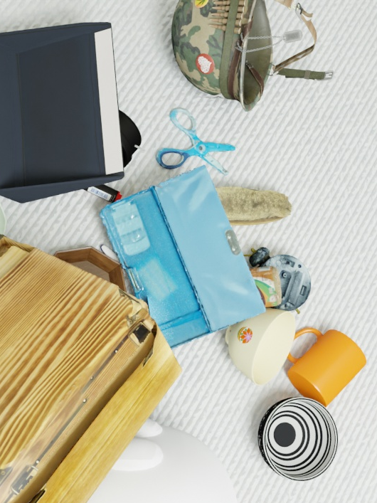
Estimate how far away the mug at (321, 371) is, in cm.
101.3
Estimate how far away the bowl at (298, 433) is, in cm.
98.1
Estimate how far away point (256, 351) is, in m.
0.942
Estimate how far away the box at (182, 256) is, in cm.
93.6
